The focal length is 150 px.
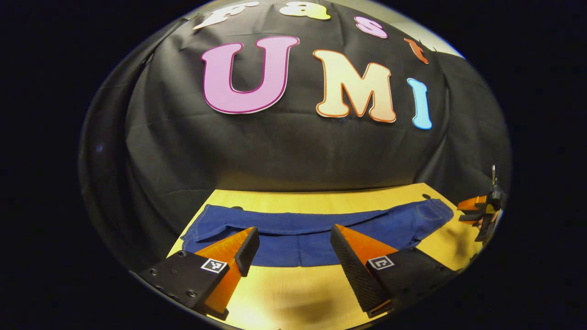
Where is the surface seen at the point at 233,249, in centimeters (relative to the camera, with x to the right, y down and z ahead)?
(-4.6, 7.2, 9.0)

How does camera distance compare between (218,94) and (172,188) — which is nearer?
(218,94)

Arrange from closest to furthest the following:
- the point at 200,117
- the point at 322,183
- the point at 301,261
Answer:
the point at 301,261 → the point at 200,117 → the point at 322,183

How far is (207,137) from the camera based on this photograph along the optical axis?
1.274ft

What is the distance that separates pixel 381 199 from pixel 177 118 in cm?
81.3

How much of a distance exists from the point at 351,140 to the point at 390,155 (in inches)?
8.34

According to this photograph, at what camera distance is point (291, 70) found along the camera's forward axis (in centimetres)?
31.1

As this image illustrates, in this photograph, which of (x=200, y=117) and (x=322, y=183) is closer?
(x=200, y=117)

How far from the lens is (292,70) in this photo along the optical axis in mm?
311

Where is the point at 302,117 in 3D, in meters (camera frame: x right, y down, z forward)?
(0.025, -0.158, 0.381)

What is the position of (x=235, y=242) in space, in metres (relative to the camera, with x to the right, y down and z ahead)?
(-0.049, 0.072, 0.102)

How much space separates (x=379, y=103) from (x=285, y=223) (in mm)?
515

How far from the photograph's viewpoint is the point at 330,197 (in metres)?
0.52

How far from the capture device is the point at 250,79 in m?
0.32

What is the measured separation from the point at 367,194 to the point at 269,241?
0.43 m

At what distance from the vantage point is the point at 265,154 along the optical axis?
0.43m

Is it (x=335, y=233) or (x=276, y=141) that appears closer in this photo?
(x=335, y=233)

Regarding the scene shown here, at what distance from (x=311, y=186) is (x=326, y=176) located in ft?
0.22

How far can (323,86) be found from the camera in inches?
13.42

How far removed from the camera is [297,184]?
1.658ft

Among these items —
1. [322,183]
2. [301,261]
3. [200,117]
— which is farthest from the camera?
[322,183]

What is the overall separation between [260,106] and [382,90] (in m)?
0.40

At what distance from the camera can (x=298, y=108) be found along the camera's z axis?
367 millimetres
